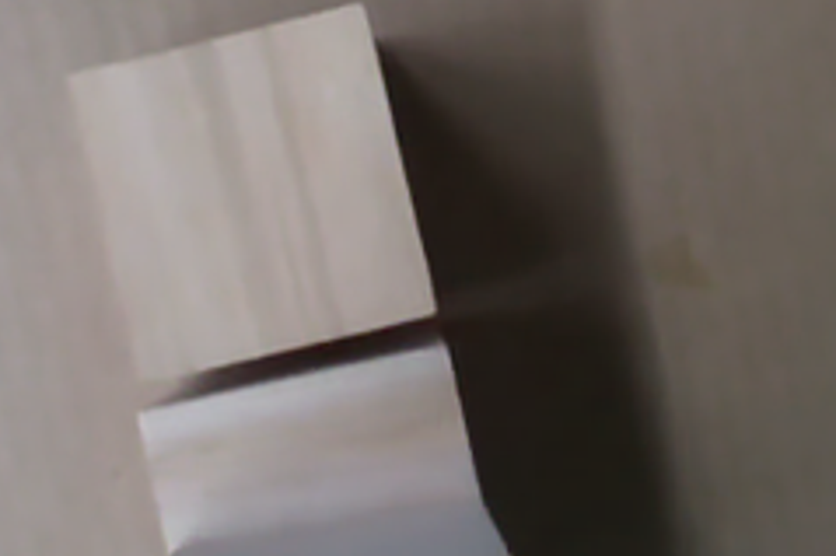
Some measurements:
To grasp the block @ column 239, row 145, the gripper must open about 6 cm.
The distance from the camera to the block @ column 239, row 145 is 29 cm.
